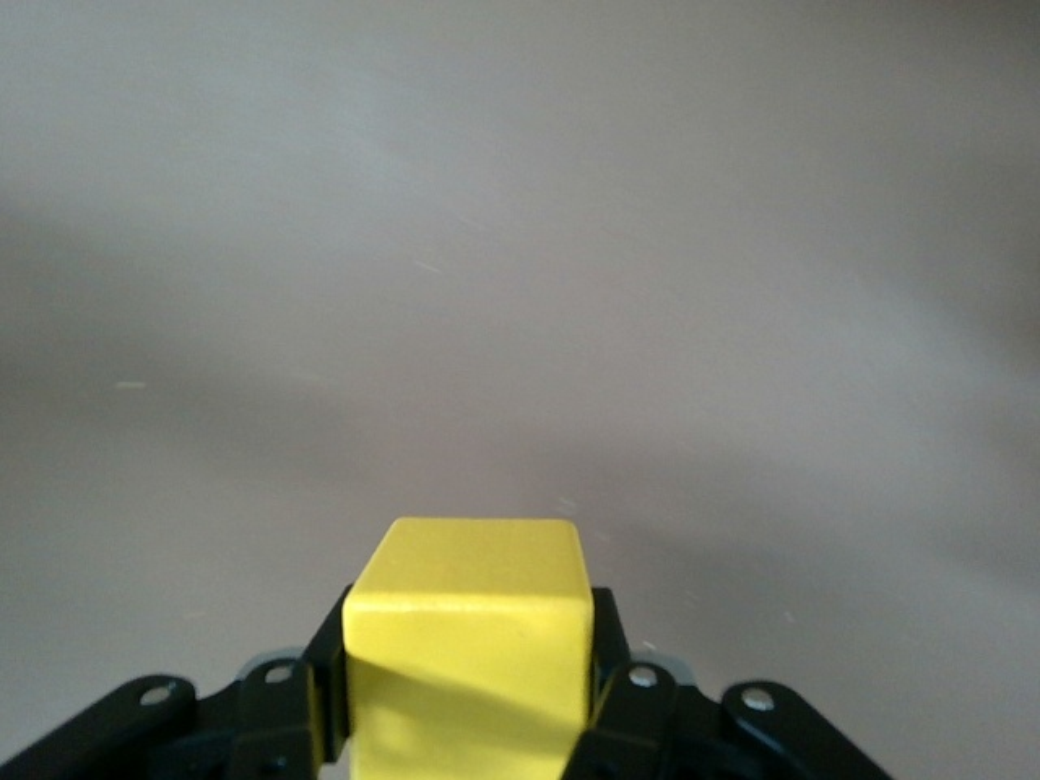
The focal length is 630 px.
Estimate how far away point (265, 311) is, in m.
0.359
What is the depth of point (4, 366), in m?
0.373
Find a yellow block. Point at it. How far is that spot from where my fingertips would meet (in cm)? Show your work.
Where the fingertips would meet: pixel (482, 621), depth ≈ 16.4 cm
Yellow block: pixel (467, 613), depth ≈ 12.4 cm
Forward = object depth − fingertip depth = 12.4 − 16.4 = -4.0 cm
Right of the fingertips ≈ 0.0 cm
Down from the fingertips ≈ -1.6 cm
Total distance = √(forward² + right² + down²) = √((-4.0)² + 0.0² + (-1.6)²) = 4.3 cm
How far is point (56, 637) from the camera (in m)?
0.399
